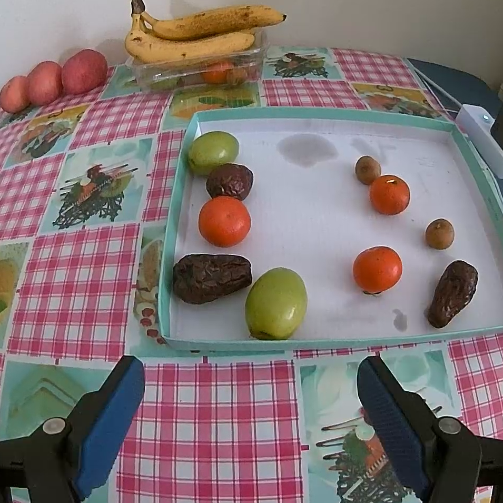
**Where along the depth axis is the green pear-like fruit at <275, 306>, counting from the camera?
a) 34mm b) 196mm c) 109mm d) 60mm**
b

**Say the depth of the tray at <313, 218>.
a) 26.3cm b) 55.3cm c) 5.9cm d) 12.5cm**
a

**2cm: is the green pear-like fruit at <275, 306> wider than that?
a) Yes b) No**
a

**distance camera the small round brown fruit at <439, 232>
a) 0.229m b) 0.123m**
a

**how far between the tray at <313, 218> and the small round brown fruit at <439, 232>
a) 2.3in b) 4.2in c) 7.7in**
b

